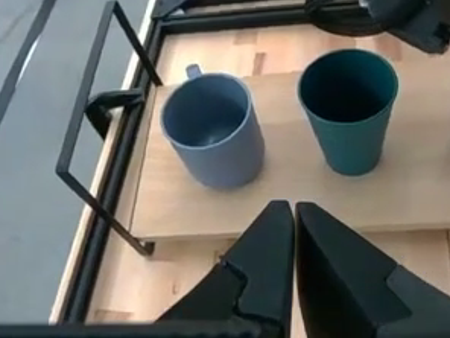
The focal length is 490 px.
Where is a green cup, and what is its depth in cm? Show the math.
Position in the image: (348, 110)
Opposite edges: (328, 164), (357, 49)
Apparent size = √((357 - 328)² + (164 - 49)²) = 119 px
True size ≈ 11.1 cm
Distance = focal length · true size / apparent size = 490 · 11.1 / 119 = 45.7 cm
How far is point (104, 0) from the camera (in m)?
2.281
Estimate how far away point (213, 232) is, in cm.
48.1
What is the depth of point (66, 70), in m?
2.056
